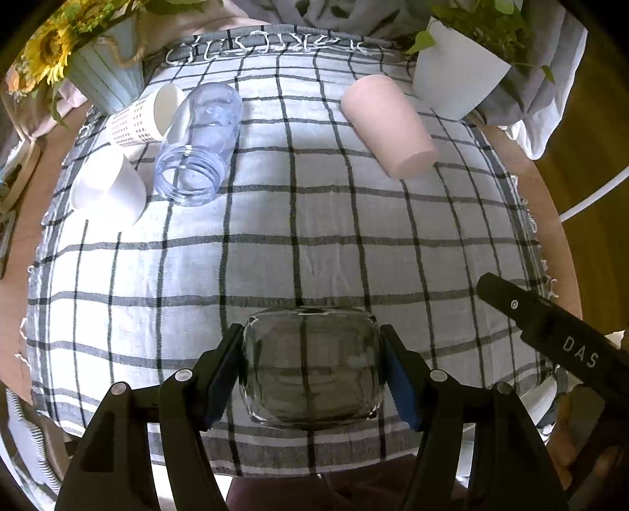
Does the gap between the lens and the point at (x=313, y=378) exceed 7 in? no
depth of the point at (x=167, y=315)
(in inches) 6.7 in
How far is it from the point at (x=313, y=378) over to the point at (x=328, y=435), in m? 0.115 m
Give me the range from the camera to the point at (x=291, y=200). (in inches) 8.3 in
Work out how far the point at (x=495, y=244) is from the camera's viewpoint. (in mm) 225 mm
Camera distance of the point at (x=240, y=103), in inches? 7.6 in
